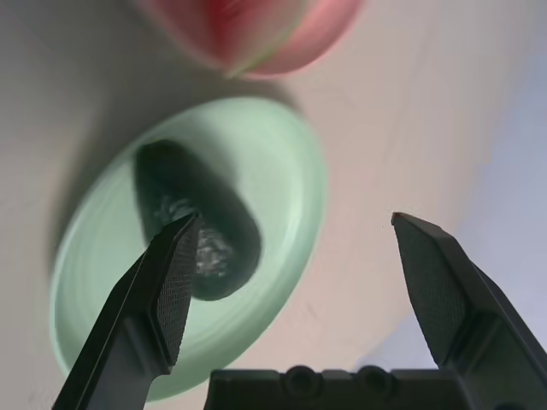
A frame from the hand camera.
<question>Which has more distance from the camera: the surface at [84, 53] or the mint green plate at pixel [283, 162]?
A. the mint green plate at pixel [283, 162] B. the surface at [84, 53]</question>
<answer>A</answer>
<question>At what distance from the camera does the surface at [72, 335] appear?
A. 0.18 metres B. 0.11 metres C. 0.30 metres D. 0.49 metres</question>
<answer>A</answer>
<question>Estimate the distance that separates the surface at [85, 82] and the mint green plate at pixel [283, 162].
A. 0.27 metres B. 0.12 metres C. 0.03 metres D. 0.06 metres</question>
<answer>B</answer>
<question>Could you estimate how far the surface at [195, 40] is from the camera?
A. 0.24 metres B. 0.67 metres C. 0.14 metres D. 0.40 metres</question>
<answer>C</answer>
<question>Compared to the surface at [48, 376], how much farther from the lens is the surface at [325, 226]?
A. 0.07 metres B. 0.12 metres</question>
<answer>B</answer>
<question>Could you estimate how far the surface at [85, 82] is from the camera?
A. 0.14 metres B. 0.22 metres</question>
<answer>A</answer>
